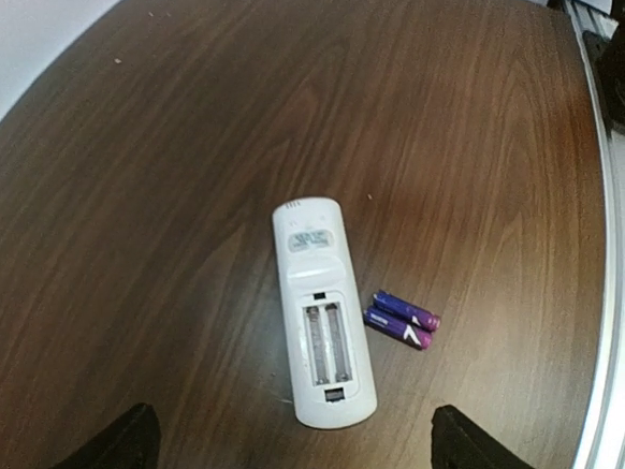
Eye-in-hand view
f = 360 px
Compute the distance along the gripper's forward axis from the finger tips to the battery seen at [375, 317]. 10.6 cm.
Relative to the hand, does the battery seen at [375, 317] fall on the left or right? Right.
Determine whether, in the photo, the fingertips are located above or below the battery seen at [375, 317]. Below.
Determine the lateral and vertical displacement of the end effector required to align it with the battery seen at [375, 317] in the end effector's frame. 4.8 cm to the right, then 3.8 cm down.
